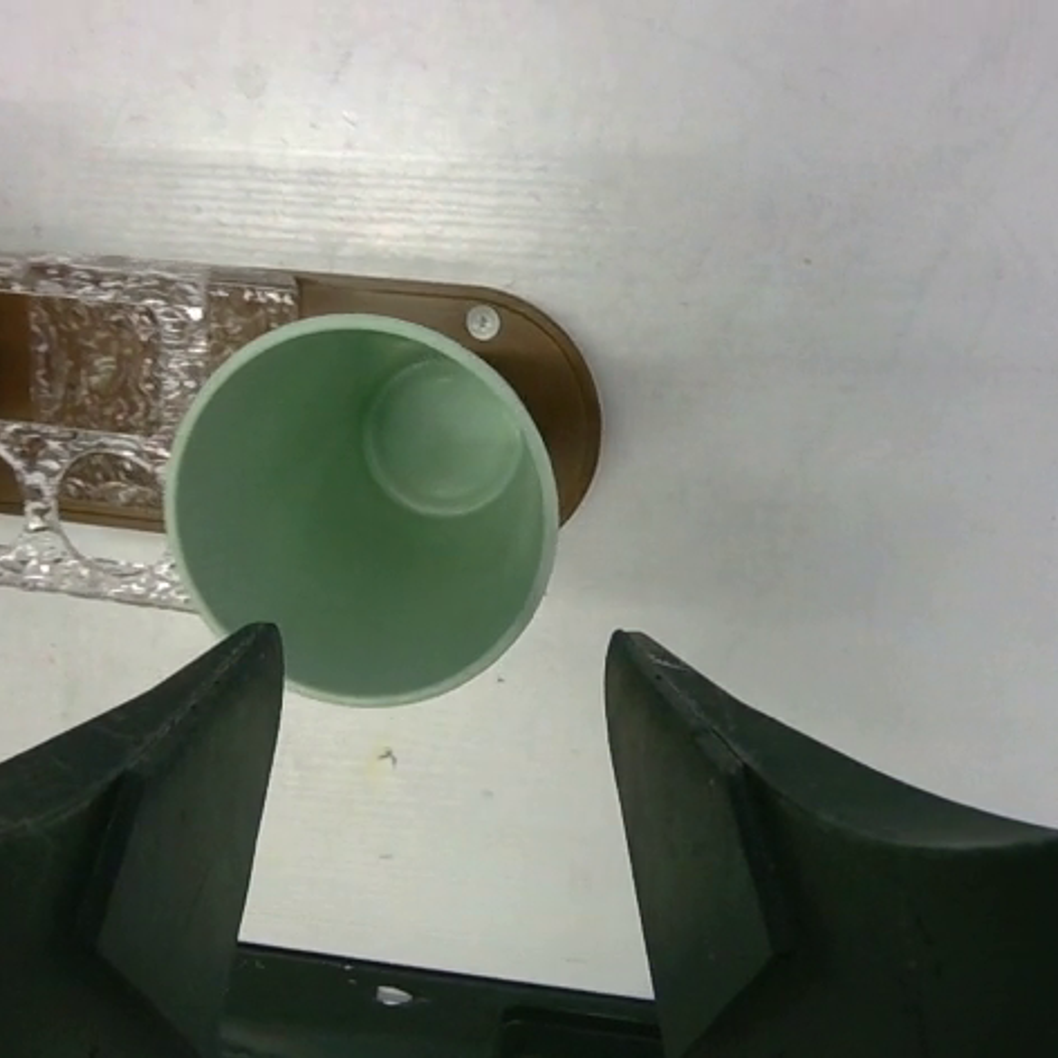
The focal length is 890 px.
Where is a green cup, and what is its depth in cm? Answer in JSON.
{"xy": [359, 494], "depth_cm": 30.4}
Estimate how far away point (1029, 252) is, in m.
0.30
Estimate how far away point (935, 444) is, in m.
0.32
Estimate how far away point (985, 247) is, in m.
0.30
